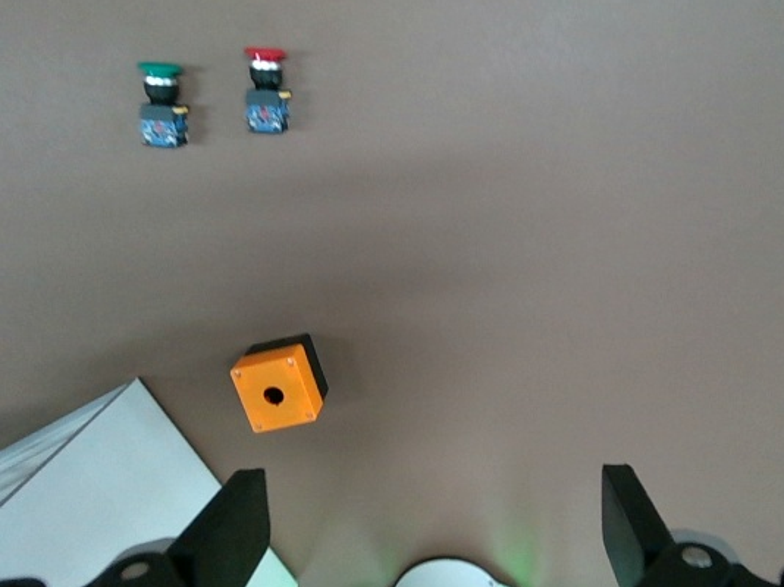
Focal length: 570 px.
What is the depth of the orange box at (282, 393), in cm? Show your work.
True size ≈ 9.8 cm
Edge pixels: (266, 342), (293, 424)
Apparent size = √((293 − 266)² + (424 − 342)²) = 86 px
Distance = focal length × true size ÷ apparent size = 570 × 9.8 ÷ 86 = 65.0 cm
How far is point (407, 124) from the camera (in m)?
0.583
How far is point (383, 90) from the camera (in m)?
0.573
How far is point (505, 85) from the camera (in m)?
0.574
